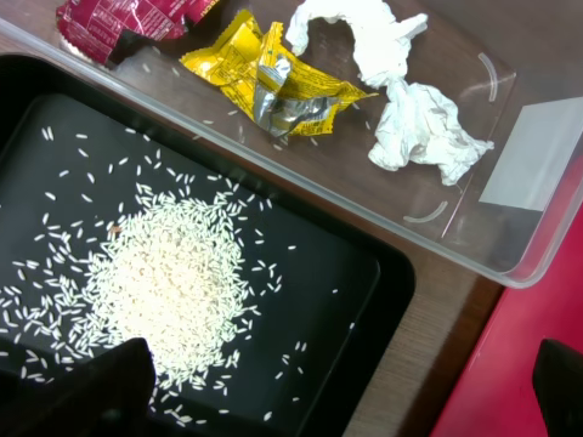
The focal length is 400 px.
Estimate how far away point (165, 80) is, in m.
0.246
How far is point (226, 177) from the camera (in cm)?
26.1
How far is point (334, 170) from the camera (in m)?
0.282
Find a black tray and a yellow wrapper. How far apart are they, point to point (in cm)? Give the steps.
Black tray: at (21, 96), depth ≈ 22.0 cm
Yellow wrapper: at (290, 96), depth ≈ 24.2 cm
Difference in the image plane ≈ 14.9 cm
Depth difference = 24.2 - 22.0 = 2.2 cm
Total distance = sqrt(difference in the image plane^2 + depth difference^2) = sqrt(14.9^2 + 2.2^2) = 15.1 cm
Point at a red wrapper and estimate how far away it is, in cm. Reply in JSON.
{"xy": [94, 20], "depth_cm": 21.4}
